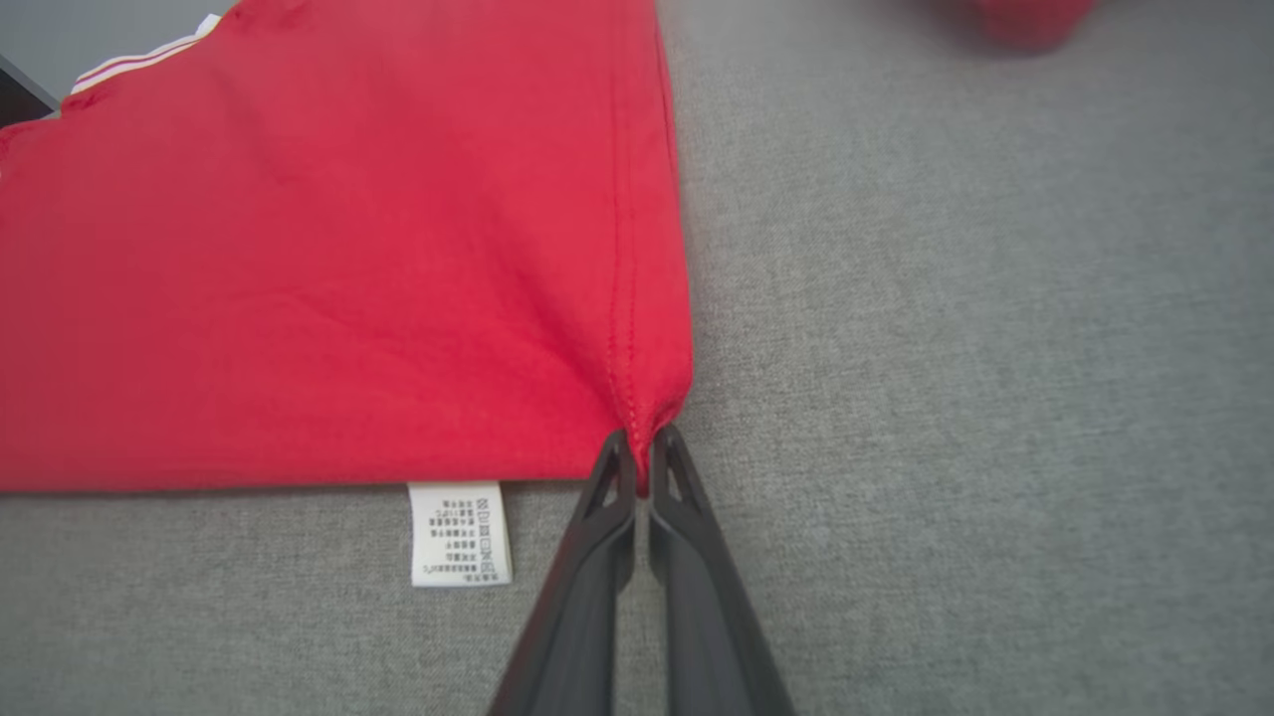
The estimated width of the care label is 0.024 meters.
